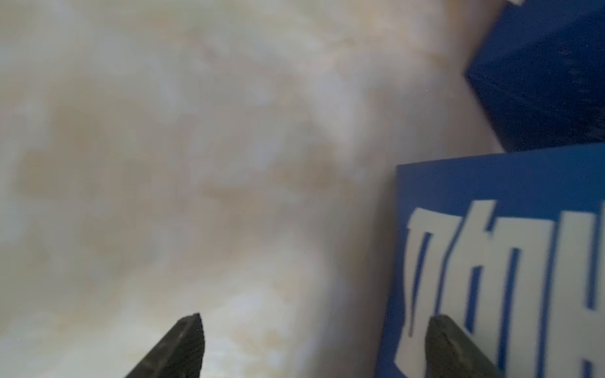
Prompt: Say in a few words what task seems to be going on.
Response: Reaching for a blue object

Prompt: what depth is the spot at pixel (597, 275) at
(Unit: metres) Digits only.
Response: 0.071

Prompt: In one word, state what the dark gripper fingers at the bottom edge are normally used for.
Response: Grasping

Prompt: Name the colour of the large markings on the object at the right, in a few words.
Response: White or pale grey

